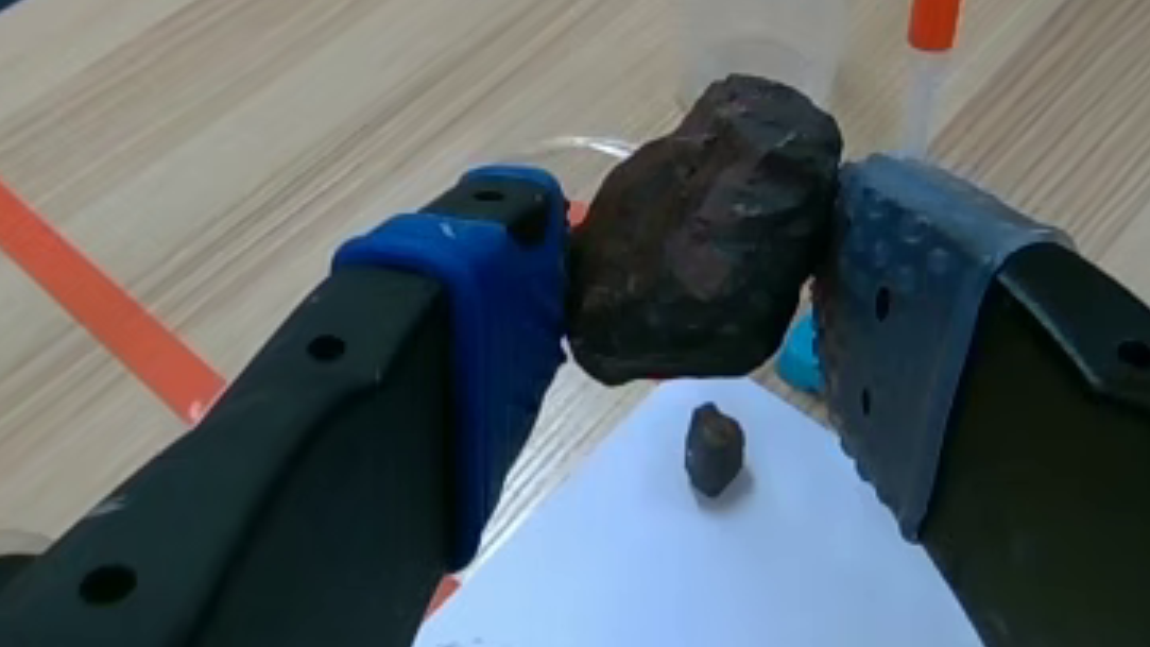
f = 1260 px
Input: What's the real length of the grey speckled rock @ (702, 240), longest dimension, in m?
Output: That's around 0.040 m.
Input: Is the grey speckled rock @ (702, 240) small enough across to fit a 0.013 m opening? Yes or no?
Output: No.
